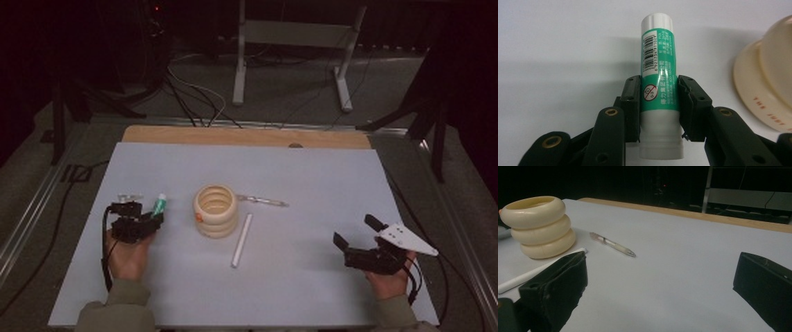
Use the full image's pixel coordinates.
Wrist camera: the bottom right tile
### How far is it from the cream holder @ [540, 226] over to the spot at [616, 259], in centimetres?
Close to 14.2 cm.

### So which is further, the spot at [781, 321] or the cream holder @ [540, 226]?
The cream holder @ [540, 226] is further.

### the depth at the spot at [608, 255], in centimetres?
About 29.3 cm.

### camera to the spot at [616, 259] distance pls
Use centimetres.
Roughly 28.1 cm.

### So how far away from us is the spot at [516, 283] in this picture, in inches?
Somewhere near 9.3 in.

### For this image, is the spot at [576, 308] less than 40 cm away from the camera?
yes

